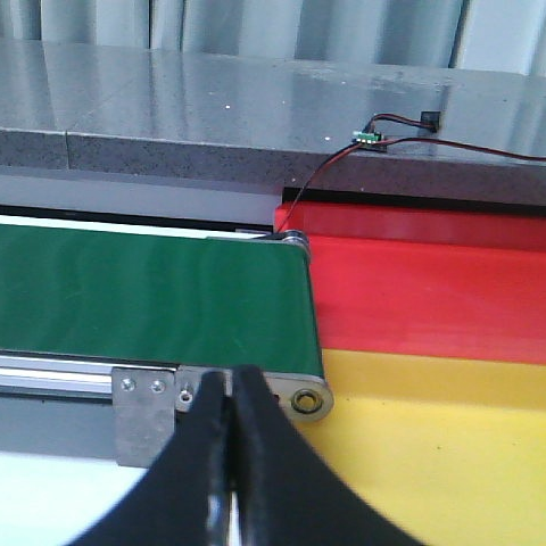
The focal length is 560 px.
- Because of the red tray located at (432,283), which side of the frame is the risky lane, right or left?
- Right.
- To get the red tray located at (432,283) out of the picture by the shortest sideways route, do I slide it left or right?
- Right.
